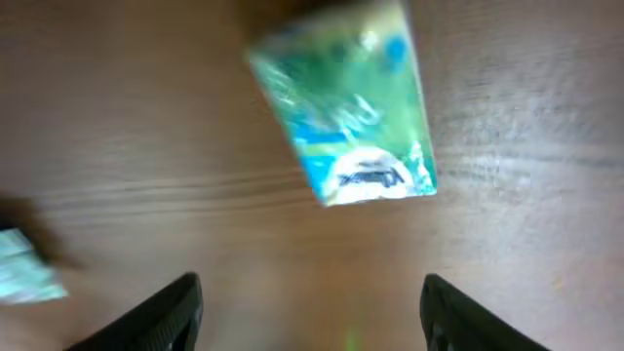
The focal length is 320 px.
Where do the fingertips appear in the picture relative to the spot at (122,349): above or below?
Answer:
above
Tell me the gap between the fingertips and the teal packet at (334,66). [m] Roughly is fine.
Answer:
0.07 meters
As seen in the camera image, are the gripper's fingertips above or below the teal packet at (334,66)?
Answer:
below
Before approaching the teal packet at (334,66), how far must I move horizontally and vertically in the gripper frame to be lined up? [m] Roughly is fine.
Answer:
0.01 meters to the right, then 0.06 meters up
